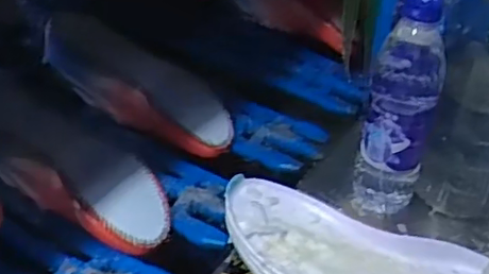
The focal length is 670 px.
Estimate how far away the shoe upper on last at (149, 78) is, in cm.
79.3
